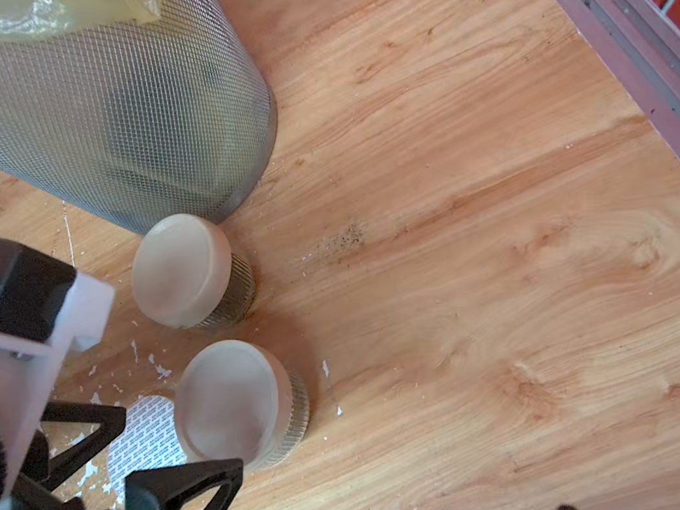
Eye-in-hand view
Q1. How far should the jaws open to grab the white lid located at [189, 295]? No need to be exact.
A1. 8 centimetres

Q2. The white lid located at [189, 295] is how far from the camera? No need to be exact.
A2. 33 centimetres

